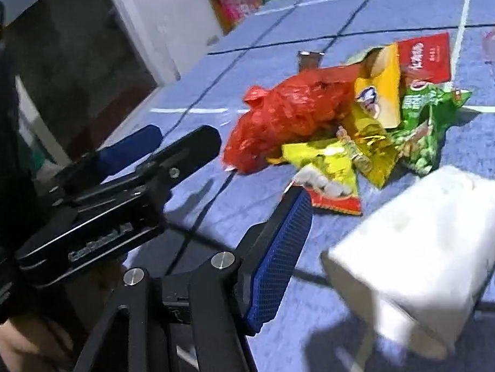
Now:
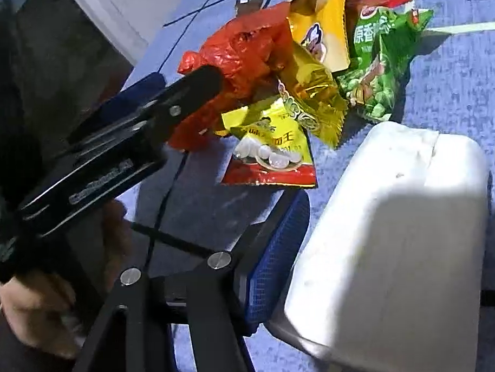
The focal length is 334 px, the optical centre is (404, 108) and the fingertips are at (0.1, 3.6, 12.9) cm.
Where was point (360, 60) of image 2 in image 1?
[406, 123]
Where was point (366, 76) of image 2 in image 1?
[414, 135]
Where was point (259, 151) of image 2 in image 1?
[318, 179]
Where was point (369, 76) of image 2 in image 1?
[416, 135]
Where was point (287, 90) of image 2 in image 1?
[348, 136]
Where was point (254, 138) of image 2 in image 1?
[314, 168]
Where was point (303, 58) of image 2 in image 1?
[359, 112]
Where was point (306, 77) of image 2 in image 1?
[364, 128]
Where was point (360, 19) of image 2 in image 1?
[410, 89]
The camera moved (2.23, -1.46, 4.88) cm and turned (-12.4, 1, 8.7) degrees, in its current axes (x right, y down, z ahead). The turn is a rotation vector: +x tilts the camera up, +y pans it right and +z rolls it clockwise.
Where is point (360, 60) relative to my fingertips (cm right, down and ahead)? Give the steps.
Same point in image 1: (406, 123)
Lens distortion: small
Corrected for the turn = (406, 123) rotated by (12.4, -1, -8.7) degrees = (397, 50)
Shift in x = 397 - 360 = 37 px
Pixels from centre = 397 - 404 = -7 px
Depth = (focal length · move right - pixels from centre · move ahead) / shift = (334 · 2.23 - (-7) · 4.88) / 37 = (744.82 - (-34.16)) / 37 = 778.98 / 37 = 21.1 cm
Right of the camera = (x - centre x) · depth / focal length = (360 - 404) · 21.1 / 334 = -2.8 cm
Down from the camera = (y - centre y) · depth / focal length = (60 - 108) · 21.1 / 334 = -3.0 cm
From the fingertips = (right, down, depth) - fingertips = (-2.8, -3.0, 21.1) - (0.1, 3.6, 12.9) = (-2.9, -6.6, 8.2) cm
Between the fingers? no
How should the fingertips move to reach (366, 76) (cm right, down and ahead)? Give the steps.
Same point in image 1: (414, 135)
Lens distortion: small
Corrected for the turn = (414, 135) rotated by (12.4, -1, -8.7) degrees = (407, 61)
Shift in x = 407 - 366 = 41 px
Pixels from centre = 407 - 404 = 3 px
Depth = (focal length · move right - pixels from centre · move ahead) / shift = (334 · 2.23 - 3 · 4.88) / 41 = (744.82 - 14.64) / 41 = 730.18 / 41 = 17.8 cm
Right of the camera = (x - centre x) · depth / focal length = (366 - 404) · 17.8 / 334 = -2.0 cm
Down from the camera = (y - centre y) · depth / focal length = (76 - 108) · 17.8 / 334 = -1.7 cm
From the fingertips = (right, down, depth) - fingertips = (-2.0, -1.7, 17.8) - (0.1, 3.6, 12.9) = (-2.1, -5.3, 4.9) cm
Between the fingers? no
